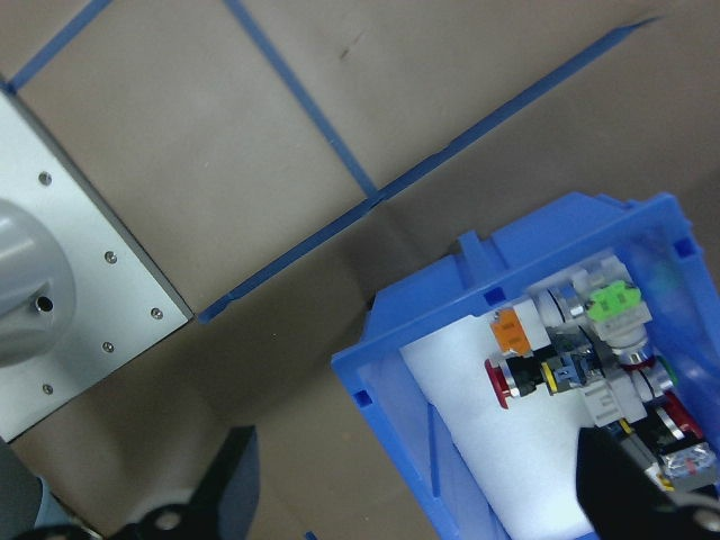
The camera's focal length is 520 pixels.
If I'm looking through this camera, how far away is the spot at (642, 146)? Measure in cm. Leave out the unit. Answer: 37.9
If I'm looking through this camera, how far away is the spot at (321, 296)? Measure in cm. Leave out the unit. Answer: 43.7
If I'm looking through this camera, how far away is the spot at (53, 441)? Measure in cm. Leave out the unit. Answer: 50.5
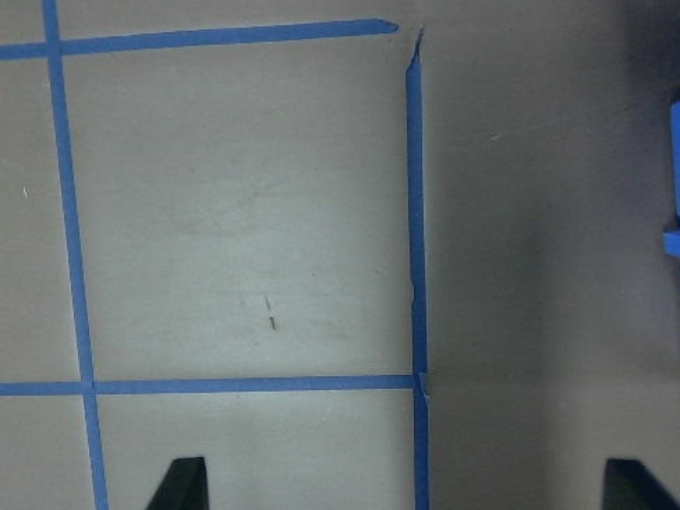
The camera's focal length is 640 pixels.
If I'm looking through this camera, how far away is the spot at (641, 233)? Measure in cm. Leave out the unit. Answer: 42.1
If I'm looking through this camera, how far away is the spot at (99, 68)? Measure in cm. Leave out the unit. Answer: 43.7
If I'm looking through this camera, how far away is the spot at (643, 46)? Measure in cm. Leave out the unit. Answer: 40.5
